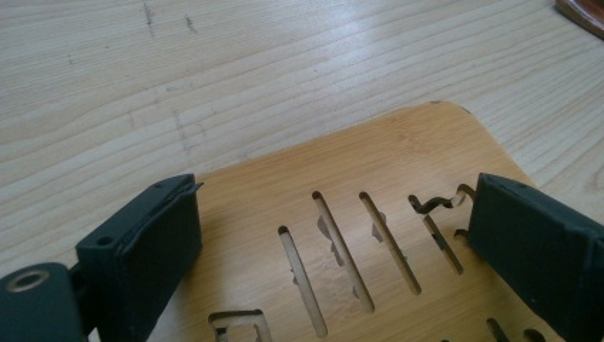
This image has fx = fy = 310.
Which is closer: the point at (x=504, y=305), the point at (x=217, y=180)? point at (x=504, y=305)
Which is further into the scene, the point at (x=16, y=322) or the coaster at (x=398, y=153)? coaster at (x=398, y=153)
How much farther away does the point at (x=175, y=33) sit than the point at (x=69, y=156) (inches)? Just the number. 1.6
Depth of the point at (x=57, y=195) from the viewer (inches)? Just the number. 4.6
Tell me if the point at (x=408, y=50) is beyond 4 inches from the camera. yep
How much distance lies between the point at (x=408, y=50) and the coaster at (x=398, y=153), point to point (inches)? Just the number. 2.9
How far is it from the point at (x=57, y=195) over to the point at (x=217, y=180) (inches)? Just the number. 2.5
